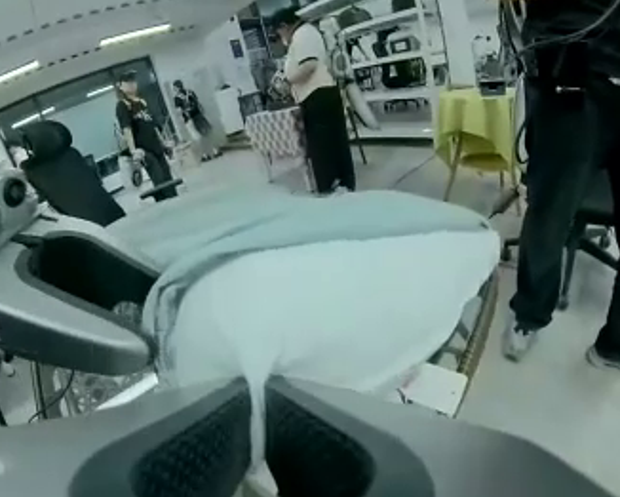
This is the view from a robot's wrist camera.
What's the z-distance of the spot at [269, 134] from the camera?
About 260.6 cm.

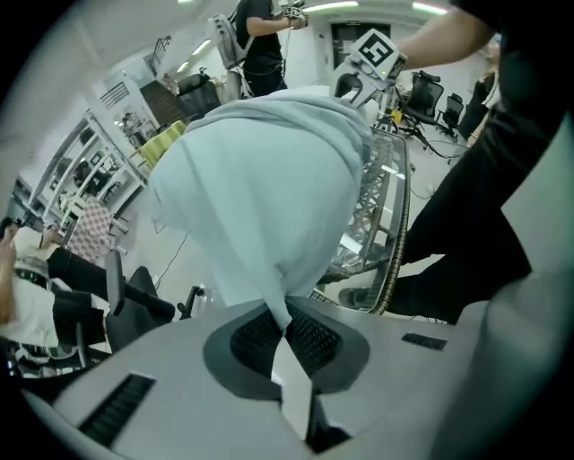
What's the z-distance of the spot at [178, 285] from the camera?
About 91.5 cm.

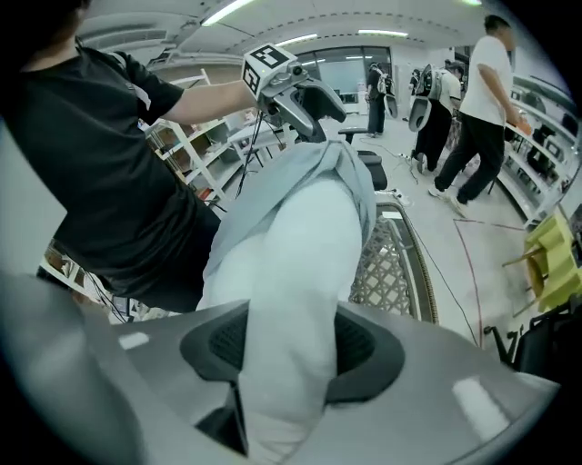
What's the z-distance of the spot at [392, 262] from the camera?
About 31.3 cm.

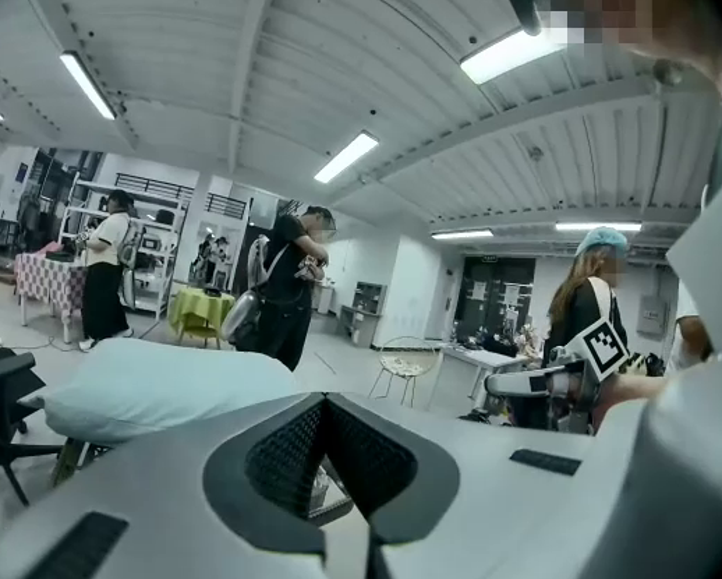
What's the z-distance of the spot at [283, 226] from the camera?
About 131.2 cm.

